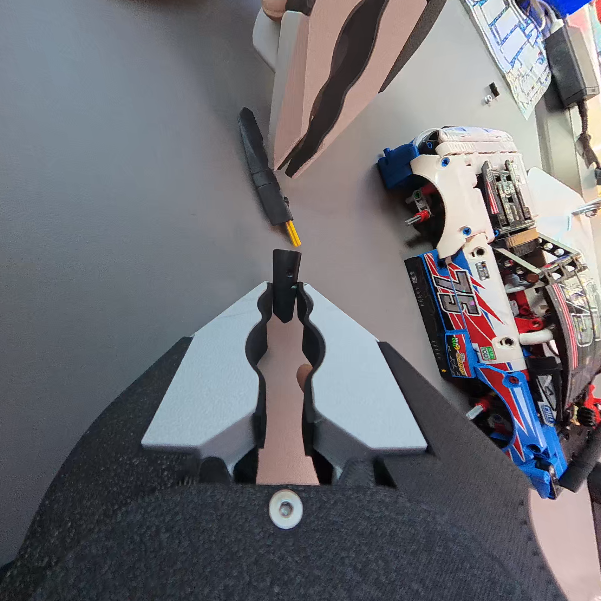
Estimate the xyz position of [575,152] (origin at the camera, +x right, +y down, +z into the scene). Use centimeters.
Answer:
(41.0, -22.0, 45.2)

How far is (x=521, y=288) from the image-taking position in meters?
0.194

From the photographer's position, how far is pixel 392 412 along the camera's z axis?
71mm

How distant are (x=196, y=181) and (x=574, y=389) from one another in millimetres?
268

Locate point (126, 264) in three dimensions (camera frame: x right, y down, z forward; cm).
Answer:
(-8.3, -1.7, 13.1)

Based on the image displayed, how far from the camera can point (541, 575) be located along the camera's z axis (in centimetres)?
4.6

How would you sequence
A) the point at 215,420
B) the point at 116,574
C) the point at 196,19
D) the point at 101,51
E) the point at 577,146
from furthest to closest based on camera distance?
the point at 577,146, the point at 196,19, the point at 101,51, the point at 215,420, the point at 116,574

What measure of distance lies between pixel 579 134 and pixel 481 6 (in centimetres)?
26.2

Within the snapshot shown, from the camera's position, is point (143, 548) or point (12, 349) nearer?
point (143, 548)

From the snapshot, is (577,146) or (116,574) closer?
(116,574)

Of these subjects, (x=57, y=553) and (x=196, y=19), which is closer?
(x=57, y=553)

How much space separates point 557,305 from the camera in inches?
7.15

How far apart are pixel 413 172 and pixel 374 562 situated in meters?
0.220

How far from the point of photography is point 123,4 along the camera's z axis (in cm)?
15.2

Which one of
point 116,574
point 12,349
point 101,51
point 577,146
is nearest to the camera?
point 116,574

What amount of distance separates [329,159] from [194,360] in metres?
0.177

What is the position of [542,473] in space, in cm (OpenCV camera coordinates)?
(15.7, 11.3, 18.8)

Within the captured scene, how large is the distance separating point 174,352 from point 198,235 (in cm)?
8.3

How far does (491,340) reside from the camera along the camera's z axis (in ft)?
0.660

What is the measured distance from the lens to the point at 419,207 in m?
0.225

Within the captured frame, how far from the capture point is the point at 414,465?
6.0 cm

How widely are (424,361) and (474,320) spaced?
46 mm

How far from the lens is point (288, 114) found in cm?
14.6
